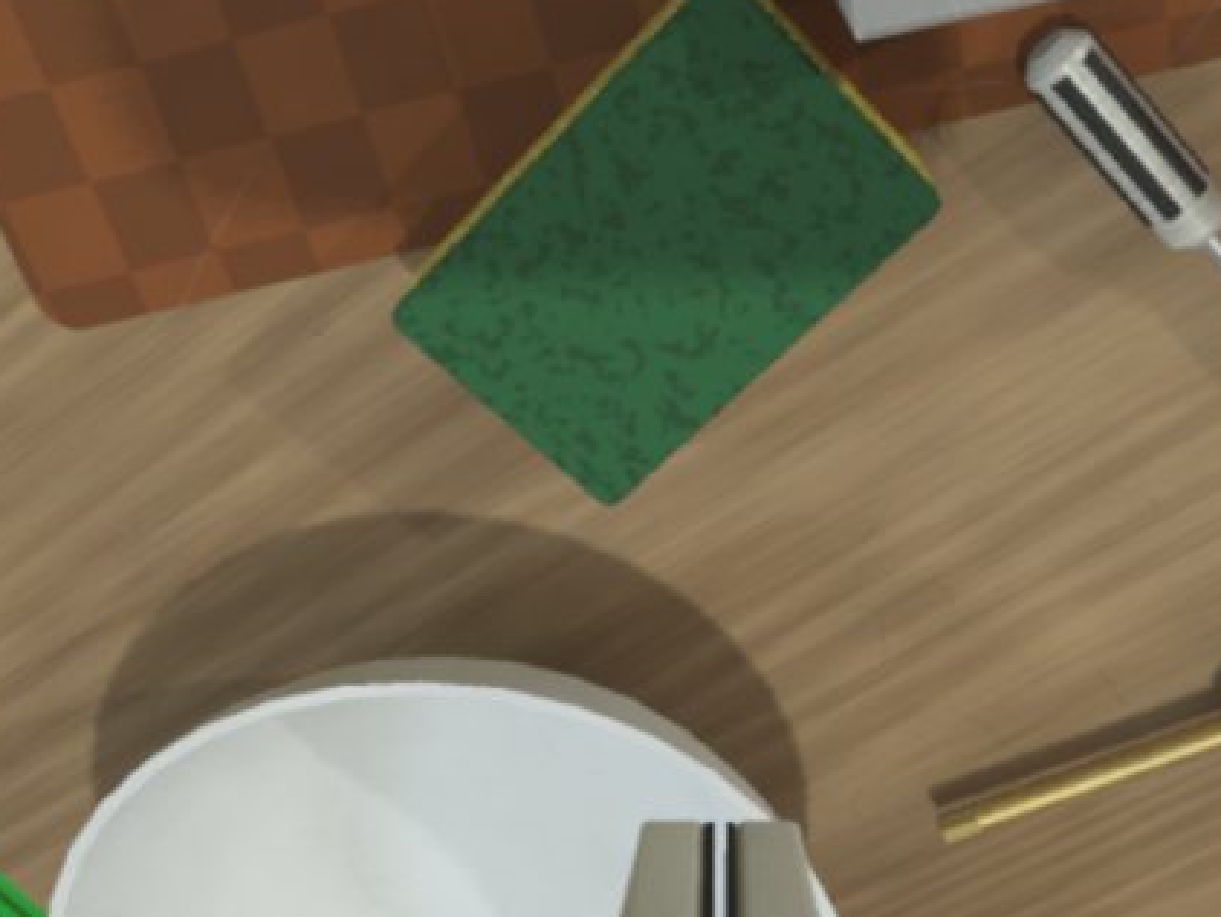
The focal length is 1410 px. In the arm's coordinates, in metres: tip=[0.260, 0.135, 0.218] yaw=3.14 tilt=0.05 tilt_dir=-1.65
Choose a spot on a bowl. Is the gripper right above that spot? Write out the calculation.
Bowl: at (383, 854)
Where the gripper would land: (718, 332)
Offset right in the picture ≈ -0.089 m
Offset up in the picture ≈ -0.158 m
Picture right, in the arm's axes = (cos(yaw), sin(yaw)) = (cos(3.14), sin(3.14)) = (-1.000, 0.002)
Picture up, in the arm's axes = (-sin(yaw), cos(yaw)) = (-0.002, -1.000)
Move = offset right × picture right + offset up × picture up = -0.089 × (-1.000, 0.002) + (-0.158) × (-0.002, -1.000) = (0.089, 0.158) m
New position = tip + move = (0.260, 0.135) + (0.089, 0.158) = (0.349, 0.293) m
Distance to move = √(0.089² + 0.158²) = 0.181 m
Lined up (within 0.02 m)? 0.181 ≥ 0.02, so no
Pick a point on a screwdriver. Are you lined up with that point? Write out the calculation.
Screwdriver: at (1167, 189)
Where the gripper would land: (718, 332)
Offset right in the picture ≈ 0.088 m
Offset up in the picture ≈ 0.024 m
Picture right, in the arm's axes = (cos(yaw), sin(yaw)) = (cos(3.14), sin(3.14)) = (-1.000, 0.002)
Picture up, in the arm's axes = (-sin(yaw), cos(yaw)) = (-0.002, -1.000)
Move = offset right × picture right + offset up × picture up = 0.088 × (-1.000, 0.002) + 0.024 × (-0.002, -1.000) = (-0.088, -0.024) m
New position = tip + move = (0.260, 0.135) + (-0.088, -0.024) = (0.172, 0.111) m
Distance to move = √((-0.088)² + (-0.024)²) = 0.091 m
Lined up (within 0.02 m)? 0.091 ≥ 0.02, so no
